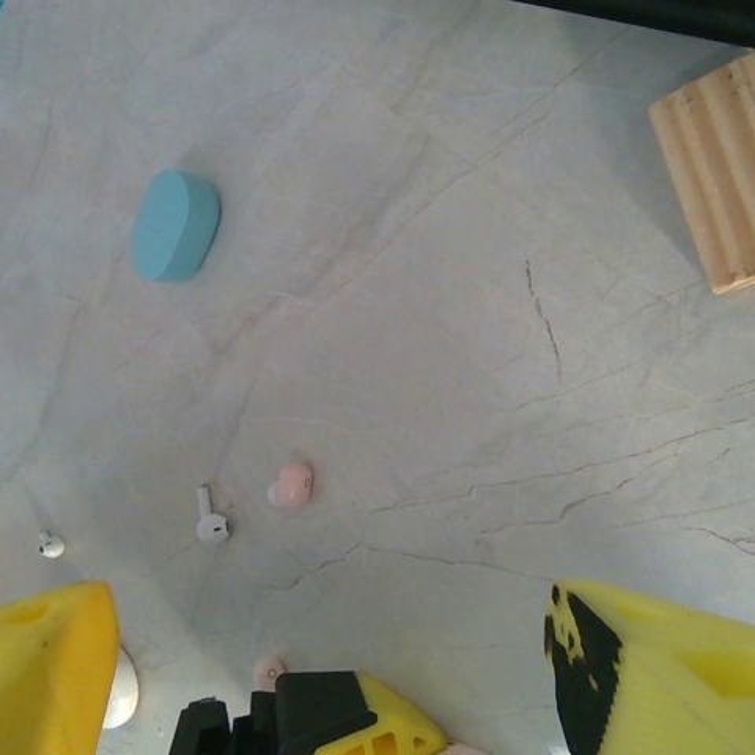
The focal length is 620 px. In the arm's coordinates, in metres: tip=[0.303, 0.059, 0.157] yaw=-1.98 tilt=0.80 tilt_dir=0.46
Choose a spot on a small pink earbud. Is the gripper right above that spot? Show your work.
Small pink earbud: at (291, 483)
Spot straight below the gripper: (598, 488)
Offset right in the picture: about -0.130 m
Offset up in the picture: about -0.009 m
Picture right, in the arm's axes = (cos(yaw), sin(yaw)) = (cos(-1.98), sin(-1.98)) = (-0.398, -0.917)
Picture up, in the arm's axes = (-sin(yaw), cos(yaw)) = (0.917, -0.398)
Move = offset right * picture right + offset up * picture up = -0.130 * (-0.398, -0.917) + (-0.009) * (0.917, -0.398) = (0.043, 0.123) m
Goal = tip + move = (0.303, 0.059) + (0.043, 0.123) = (0.346, 0.182) m
Distance to move = sqrt(0.043^2 + 0.123^2) = 0.130 m
Lined up (within 0.02 m)? 0.130 >= 0.02, so no
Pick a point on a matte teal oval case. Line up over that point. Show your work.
Matte teal oval case: at (173, 225)
Spot straight below the gripper: (598, 488)
Offset right in the picture: about -0.193 m
Offset up in the picture: about 0.118 m
Picture right, in the arm's axes = (cos(yaw), sin(yaw)) = (cos(-1.98), sin(-1.98)) = (-0.398, -0.917)
Picture up, in the arm's axes = (-sin(yaw), cos(yaw)) = (0.917, -0.398)
Move = offset right * picture right + offset up * picture up = -0.193 * (-0.398, -0.917) + 0.118 * (0.917, -0.398) = (0.185, 0.130) m
Goal = tip + move = (0.303, 0.059) + (0.185, 0.130) = (0.488, 0.189) m
Distance to move = sqrt(0.185^2 + 0.130^2) = 0.226 m
Lined up before moving (within 0.02 m)? 0.226 >= 0.02, so no
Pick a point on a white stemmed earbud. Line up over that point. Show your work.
White stemmed earbud: at (209, 521)
Spot straight below the gripper: (598, 488)
Offset right in the picture: about -0.190 m
Offset up in the picture: about -0.034 m
Picture right, in the arm's axes = (cos(yaw), sin(yaw)) = (cos(-1.98), sin(-1.98)) = (-0.398, -0.917)
Picture up, in the arm's axes = (-sin(yaw), cos(yaw)) = (0.917, -0.398)
Move = offset right * picture right + offset up * picture up = -0.190 * (-0.398, -0.917) + (-0.034) * (0.917, -0.398) = (0.044, 0.188) m
Goal = tip + move = (0.303, 0.059) + (0.044, 0.188) = (0.347, 0.247) m
Distance to move = sqrt(0.044^2 + 0.188^2) = 0.193 m
Lined up before moving (within 0.02 m)? 0.193 >= 0.02, so no
